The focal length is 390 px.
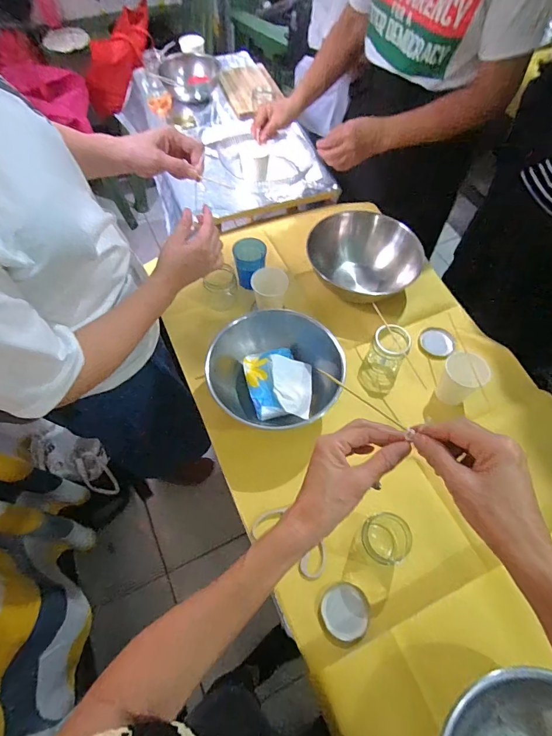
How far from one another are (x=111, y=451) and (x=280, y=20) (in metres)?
1.886

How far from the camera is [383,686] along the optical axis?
49.1 centimetres

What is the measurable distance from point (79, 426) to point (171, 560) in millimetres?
522

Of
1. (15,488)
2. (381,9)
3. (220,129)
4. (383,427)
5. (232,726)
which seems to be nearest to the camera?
(383,427)

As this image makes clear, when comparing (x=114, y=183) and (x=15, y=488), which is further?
(x=114, y=183)

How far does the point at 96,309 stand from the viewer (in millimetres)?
584

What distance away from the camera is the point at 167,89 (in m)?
1.160

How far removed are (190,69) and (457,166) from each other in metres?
0.805

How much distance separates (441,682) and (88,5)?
7.813 ft

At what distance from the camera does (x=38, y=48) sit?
1.475 metres

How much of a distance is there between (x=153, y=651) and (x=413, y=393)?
0.591 metres

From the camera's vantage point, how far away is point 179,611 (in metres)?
0.330

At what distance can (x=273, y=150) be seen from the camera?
106.3cm

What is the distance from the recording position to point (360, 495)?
0.346 metres

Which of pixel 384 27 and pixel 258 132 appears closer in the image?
pixel 384 27

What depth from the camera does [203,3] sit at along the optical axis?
1557 millimetres

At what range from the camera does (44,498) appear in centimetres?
96.7

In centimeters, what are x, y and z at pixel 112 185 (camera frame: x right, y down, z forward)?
(-71.6, -79.8, 172.5)

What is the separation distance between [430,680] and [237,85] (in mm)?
1465

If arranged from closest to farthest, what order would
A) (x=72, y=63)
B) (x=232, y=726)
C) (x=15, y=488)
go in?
1. (x=232, y=726)
2. (x=15, y=488)
3. (x=72, y=63)

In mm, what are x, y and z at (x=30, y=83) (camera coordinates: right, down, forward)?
(-912, -1055, 1460)

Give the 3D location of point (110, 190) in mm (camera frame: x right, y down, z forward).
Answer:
(-723, -776, 1723)

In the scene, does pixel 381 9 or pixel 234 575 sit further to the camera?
pixel 381 9
